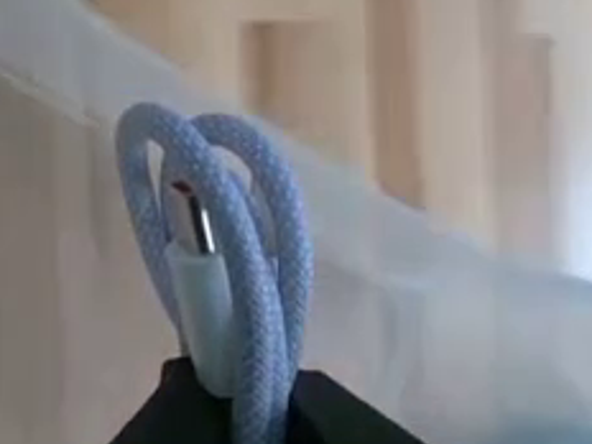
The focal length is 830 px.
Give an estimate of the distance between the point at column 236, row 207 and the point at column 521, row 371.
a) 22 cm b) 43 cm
a

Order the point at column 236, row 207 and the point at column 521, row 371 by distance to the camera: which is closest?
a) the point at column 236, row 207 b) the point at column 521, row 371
a

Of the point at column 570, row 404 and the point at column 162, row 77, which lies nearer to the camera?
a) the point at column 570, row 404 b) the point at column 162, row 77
b

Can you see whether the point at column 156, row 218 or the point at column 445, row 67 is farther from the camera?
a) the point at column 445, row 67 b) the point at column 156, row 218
a

